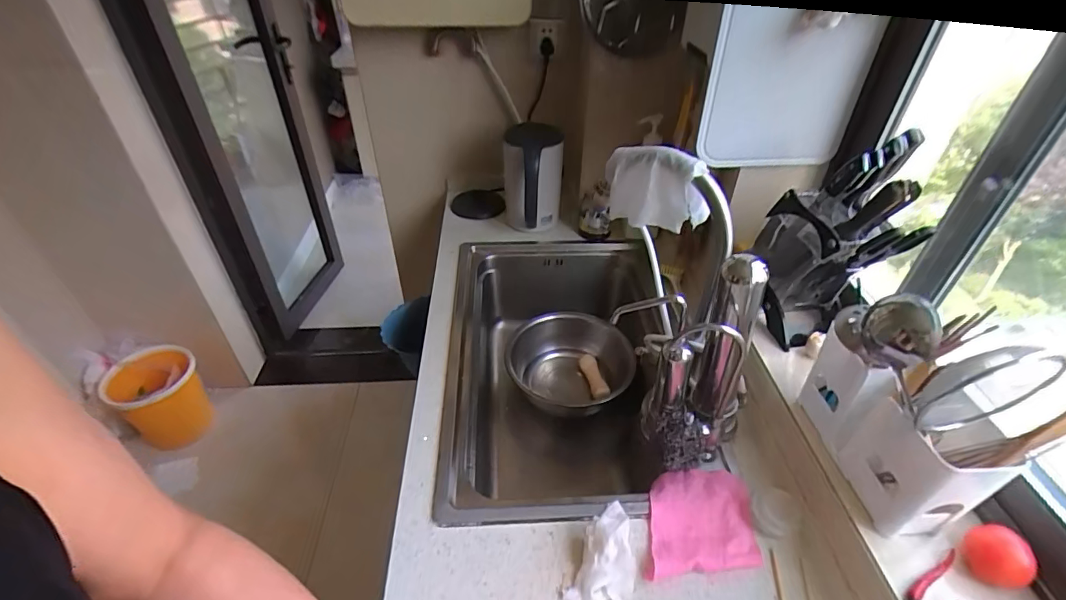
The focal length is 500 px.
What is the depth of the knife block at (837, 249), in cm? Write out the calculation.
Opposite edges: (919, 129), (784, 350)
Actual span: about 40.7 cm
Span in pixels = sqrt((919 - 784)^2 + (350 - 129)^2) = 259 px
Depth = focal length * actual span / span in pixels = 500 * 40.7 / 259 = 78.6 cm
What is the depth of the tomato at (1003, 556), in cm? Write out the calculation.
Opposite edges: (961, 556), (1035, 556)
Actual span: about 8.0 cm
Span in pixels = 1035 - 961 = 74 px
Depth = focal length * actual span / span in pixels = 500 * 8.0 / 74 = 54.1 cm
